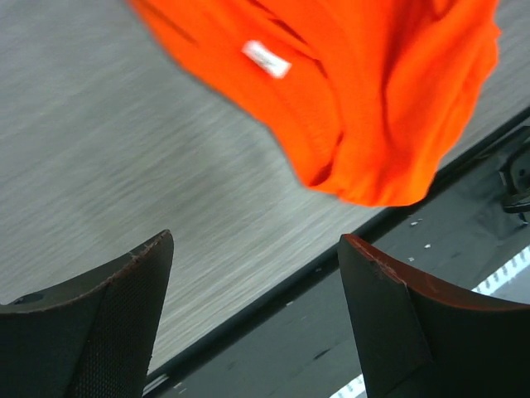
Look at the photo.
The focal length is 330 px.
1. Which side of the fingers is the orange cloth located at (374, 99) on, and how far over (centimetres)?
right: 8.2 cm
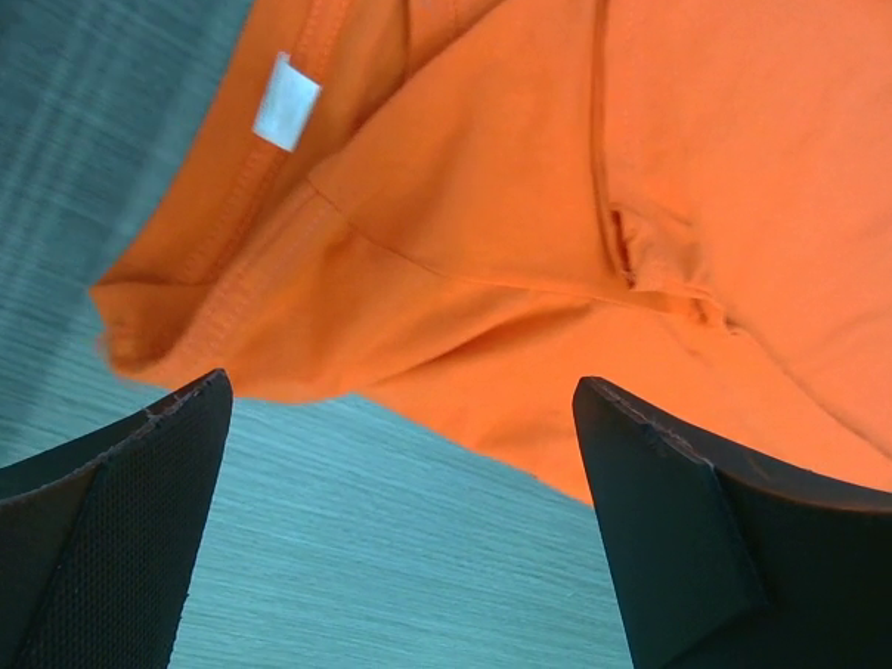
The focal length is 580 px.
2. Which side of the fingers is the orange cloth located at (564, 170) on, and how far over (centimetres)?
right: 6.5 cm
